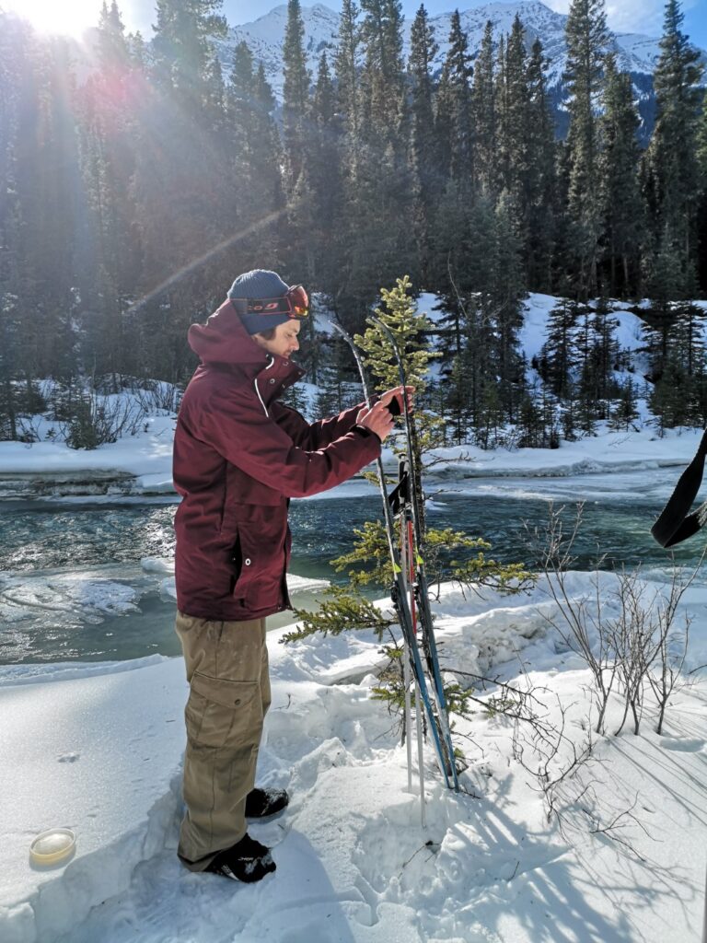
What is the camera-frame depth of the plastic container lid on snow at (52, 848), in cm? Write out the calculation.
Edge pixels: (29, 848), (75, 848)
True span across the line of sight ≈ 17.4 cm
Span in the image = 75 - 29 = 46 px
Focal length ≈ 570 px
Depth = focal length × true span / span in the image = 570 × 17.4 / 46 = 215.6 cm
